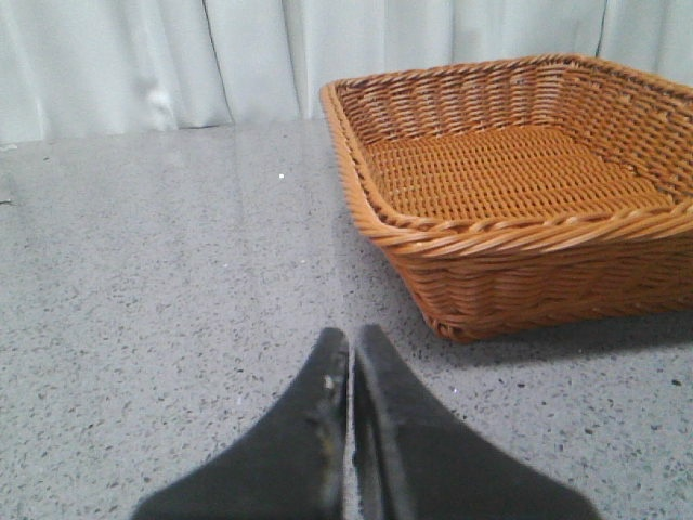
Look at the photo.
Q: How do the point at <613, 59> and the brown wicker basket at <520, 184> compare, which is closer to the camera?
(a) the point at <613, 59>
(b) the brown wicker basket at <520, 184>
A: b
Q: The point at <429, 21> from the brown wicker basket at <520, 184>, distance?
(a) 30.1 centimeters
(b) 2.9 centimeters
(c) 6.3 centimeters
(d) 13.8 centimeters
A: a
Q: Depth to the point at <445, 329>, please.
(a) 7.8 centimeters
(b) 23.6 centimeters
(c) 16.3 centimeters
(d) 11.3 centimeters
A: b
